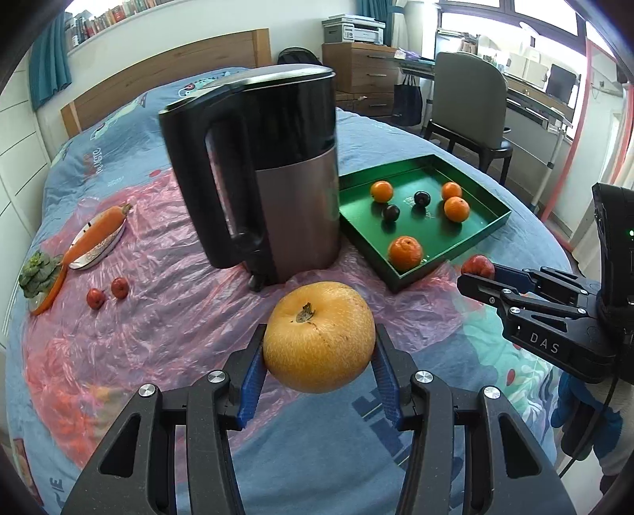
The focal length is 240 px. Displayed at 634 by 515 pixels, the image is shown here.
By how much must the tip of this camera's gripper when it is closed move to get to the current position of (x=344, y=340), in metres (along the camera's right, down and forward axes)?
(0.010, -0.007, -0.041)

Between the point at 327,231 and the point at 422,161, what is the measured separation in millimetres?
330

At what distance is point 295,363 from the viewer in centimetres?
8.7

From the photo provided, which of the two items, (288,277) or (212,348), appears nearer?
(212,348)

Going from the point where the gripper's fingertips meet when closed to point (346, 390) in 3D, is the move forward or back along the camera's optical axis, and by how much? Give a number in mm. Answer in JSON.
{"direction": "forward", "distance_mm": 79}

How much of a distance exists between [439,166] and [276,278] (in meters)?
0.425

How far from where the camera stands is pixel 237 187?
0.198 meters

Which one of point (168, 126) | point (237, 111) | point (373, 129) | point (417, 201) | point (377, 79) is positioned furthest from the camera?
point (377, 79)

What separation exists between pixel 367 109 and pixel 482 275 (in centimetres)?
187.3

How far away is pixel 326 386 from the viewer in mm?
89

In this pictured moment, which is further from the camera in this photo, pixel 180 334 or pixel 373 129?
pixel 373 129

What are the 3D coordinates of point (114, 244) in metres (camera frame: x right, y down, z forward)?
(-0.405, -0.046, 0.357)

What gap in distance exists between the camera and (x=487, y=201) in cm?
37.5

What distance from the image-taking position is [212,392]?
0.068 meters

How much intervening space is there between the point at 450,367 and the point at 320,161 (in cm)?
24.2

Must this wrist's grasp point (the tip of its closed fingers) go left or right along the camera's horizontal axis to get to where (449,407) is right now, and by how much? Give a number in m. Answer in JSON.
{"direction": "right", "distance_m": 0.041}

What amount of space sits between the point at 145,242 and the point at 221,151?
281 millimetres

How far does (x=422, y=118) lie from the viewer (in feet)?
5.094

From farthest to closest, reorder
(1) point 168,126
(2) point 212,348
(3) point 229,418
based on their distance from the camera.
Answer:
(2) point 212,348 → (1) point 168,126 → (3) point 229,418

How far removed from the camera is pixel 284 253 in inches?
10.53

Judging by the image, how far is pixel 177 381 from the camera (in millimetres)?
211

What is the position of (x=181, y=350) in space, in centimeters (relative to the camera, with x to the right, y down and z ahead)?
(-15.6, 9.5, 23.6)

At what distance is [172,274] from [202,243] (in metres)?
0.168

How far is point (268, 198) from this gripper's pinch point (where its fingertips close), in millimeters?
135

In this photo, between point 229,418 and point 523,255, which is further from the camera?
point 523,255

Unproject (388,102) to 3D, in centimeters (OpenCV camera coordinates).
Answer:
(57.2, -133.3, 158.2)

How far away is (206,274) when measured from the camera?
0.305m
